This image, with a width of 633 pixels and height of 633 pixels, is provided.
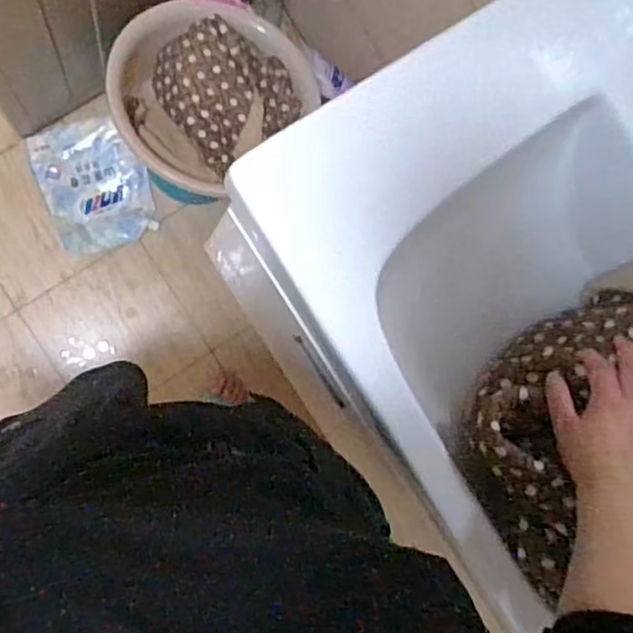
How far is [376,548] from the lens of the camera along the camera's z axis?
1.389 feet

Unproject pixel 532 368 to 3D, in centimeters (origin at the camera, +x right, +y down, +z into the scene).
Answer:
(22.2, 5.4, 72.0)

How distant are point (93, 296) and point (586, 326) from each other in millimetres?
1005

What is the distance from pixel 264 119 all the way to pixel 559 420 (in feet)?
2.177

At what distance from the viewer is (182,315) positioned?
142.1 cm

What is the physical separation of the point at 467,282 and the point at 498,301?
0.169 feet

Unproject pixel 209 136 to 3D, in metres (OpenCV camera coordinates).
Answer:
(-0.173, -0.290, 1.035)

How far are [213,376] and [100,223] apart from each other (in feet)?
1.368

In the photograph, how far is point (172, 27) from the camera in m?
1.056

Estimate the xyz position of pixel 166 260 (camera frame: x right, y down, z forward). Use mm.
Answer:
(-333, -123, 1414)

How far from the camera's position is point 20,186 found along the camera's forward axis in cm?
133.8

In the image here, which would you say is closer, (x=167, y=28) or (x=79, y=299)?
(x=167, y=28)

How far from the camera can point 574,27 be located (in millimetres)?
723

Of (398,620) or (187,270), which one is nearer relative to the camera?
(398,620)

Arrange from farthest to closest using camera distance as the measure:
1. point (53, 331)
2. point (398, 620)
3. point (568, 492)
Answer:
point (53, 331) > point (568, 492) > point (398, 620)

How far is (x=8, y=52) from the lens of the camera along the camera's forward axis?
95.2 centimetres

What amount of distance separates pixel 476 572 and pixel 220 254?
0.664 metres

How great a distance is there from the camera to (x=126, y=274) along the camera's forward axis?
1.389 metres

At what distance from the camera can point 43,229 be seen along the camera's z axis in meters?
1.348

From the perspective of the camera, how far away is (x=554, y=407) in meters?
0.658

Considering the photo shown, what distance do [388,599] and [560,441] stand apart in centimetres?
29.6

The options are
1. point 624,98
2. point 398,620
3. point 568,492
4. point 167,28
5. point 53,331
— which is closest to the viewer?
point 398,620

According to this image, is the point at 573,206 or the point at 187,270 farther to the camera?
the point at 187,270
